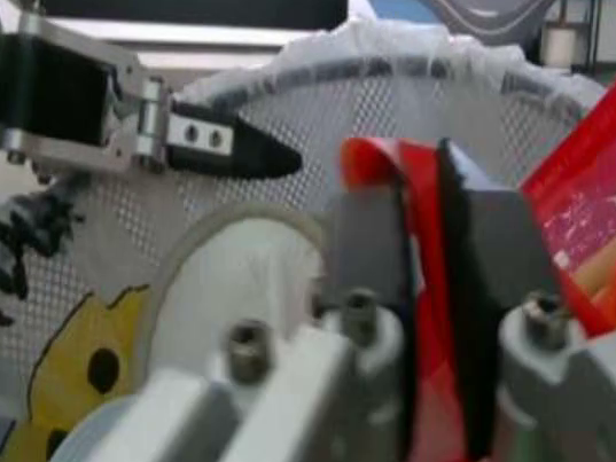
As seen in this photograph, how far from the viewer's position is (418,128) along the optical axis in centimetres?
22.4

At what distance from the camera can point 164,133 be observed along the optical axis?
236 millimetres

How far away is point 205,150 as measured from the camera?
23.5cm

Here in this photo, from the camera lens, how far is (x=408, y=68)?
224 mm

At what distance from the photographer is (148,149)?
0.767 ft

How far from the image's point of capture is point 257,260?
21.5 cm

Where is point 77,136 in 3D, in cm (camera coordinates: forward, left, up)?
(22.3, 8.7, 2.7)

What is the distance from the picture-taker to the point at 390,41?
0.751 feet

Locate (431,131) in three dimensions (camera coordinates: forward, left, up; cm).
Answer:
(22.2, -5.1, 3.1)

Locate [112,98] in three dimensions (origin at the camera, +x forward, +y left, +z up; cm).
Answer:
(23.5, 7.9, 4.1)

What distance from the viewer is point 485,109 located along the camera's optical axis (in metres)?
0.215

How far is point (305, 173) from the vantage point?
0.235 m

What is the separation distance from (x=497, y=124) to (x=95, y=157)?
0.526 feet
